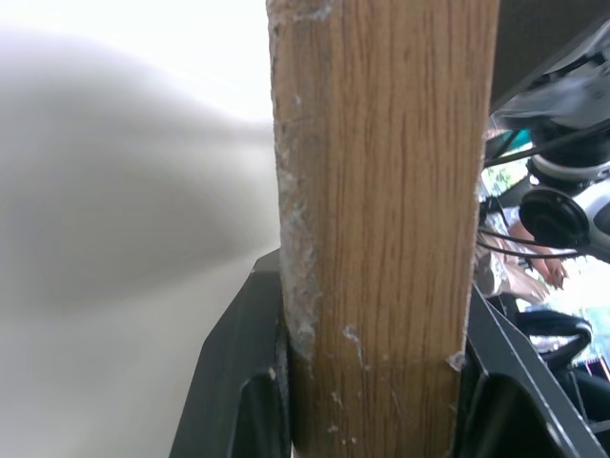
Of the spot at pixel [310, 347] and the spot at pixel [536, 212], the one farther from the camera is the spot at pixel [536, 212].
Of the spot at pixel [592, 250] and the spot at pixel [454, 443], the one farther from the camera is the spot at pixel [592, 250].
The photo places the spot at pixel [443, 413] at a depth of 61 mm.
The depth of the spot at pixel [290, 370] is 64 mm.
